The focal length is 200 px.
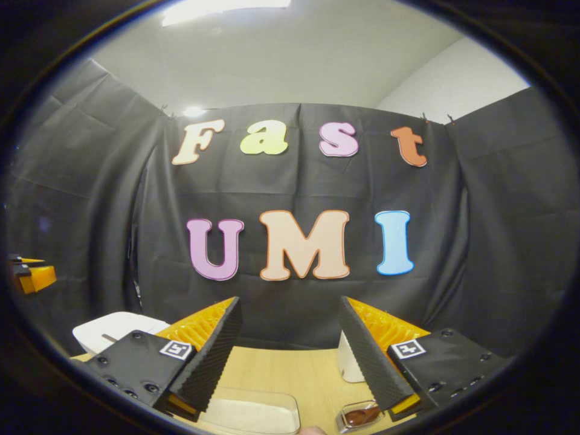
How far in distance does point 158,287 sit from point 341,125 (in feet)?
4.299

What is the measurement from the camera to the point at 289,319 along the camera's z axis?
2.368ft

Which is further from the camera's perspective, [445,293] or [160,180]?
[160,180]

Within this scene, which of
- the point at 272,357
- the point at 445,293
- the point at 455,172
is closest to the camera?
the point at 272,357

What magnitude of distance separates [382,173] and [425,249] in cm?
45.4

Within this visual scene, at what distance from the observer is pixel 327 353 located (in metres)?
0.563

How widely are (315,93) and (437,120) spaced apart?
1.722 meters

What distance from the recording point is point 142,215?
0.752 metres

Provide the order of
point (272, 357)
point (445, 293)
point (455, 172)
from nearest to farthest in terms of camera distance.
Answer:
point (272, 357) → point (445, 293) → point (455, 172)

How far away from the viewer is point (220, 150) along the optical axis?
897mm

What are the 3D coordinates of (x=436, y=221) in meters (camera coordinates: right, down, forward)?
(0.709, 0.016, 0.752)

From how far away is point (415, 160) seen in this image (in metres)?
0.853

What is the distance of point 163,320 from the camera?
67.8 cm

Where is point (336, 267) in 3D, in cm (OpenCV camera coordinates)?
(18.8, 23.3, 75.7)

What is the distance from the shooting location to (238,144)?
0.898m

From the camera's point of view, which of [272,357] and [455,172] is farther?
[455,172]

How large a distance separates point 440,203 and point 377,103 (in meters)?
2.388

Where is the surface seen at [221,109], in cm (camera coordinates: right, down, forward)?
(-42.7, -76.0, 98.3)

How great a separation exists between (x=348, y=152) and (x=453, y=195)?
24.69 inches

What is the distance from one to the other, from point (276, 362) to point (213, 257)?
1.807 ft

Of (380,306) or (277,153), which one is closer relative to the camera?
(380,306)

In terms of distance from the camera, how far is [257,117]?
942 millimetres

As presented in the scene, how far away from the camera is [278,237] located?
2.557ft
